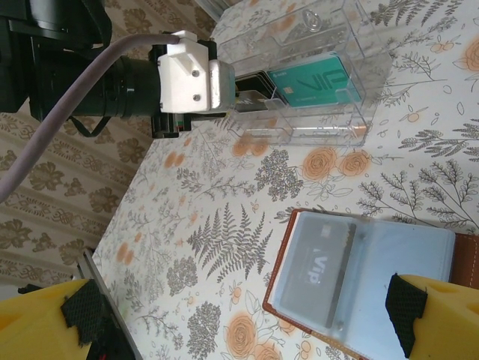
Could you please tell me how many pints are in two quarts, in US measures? There are four US pints in two US quarts.
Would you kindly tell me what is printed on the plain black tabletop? It's not plain black; it's white with flowers and leaves.
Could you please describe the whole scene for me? A table with a white floral and leafy pattern holds a clear plastic organizer with a teal card in it, and an open brown card holder with translucent sleeves. A black device with a white part and a cable reaches in from the upper left, and yellow gripper fingers show at the lower corners. Patterned brownish wallpaper can be seen beyond the table.
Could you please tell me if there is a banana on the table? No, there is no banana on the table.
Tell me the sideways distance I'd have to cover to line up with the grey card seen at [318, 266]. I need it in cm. right by 6.6 cm
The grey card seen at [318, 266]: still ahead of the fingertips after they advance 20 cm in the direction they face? nope
